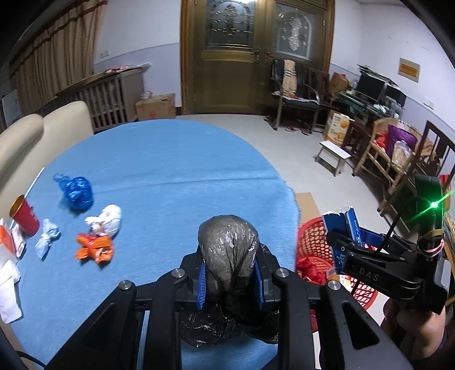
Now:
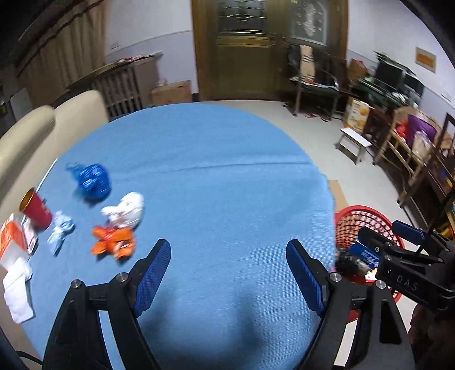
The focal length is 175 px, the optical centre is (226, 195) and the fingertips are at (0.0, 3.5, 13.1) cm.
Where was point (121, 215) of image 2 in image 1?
[101, 224]
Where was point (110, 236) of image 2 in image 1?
[92, 243]
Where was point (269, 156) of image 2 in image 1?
[240, 172]
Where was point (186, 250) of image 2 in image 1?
[159, 257]
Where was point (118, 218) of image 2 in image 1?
[99, 227]
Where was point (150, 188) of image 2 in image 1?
[129, 201]
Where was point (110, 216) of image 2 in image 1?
[93, 225]
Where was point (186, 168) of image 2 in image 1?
[163, 183]
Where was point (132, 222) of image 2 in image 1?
[111, 231]
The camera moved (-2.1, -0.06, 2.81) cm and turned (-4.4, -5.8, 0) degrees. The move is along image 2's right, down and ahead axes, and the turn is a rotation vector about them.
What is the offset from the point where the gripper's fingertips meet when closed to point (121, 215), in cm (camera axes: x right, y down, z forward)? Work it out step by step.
In image 1: (101, 224)
Lens distortion: too large to triangulate
Estimated depth ≈ 21.8 cm
Right of the camera ≈ -15.2 cm
Down from the camera ≈ 2.9 cm
Offset = (right, down, depth) - fingertips = (-15.2, 2.9, 21.8) - (0.0, 3.5, 13.1) = (-15.2, -0.6, 8.7) cm
Between the fingers? no
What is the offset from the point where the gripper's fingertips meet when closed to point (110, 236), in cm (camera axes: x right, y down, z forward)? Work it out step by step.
In image 1: (92, 243)
Lens distortion: too large to triangulate
Estimated depth ≈ 20.6 cm
Right of the camera ≈ -16.6 cm
Down from the camera ≈ 5.8 cm
Offset = (right, down, depth) - fingertips = (-16.6, 5.8, 20.6) - (0.0, 3.5, 13.1) = (-16.6, 2.3, 7.5) cm
Between the fingers? no
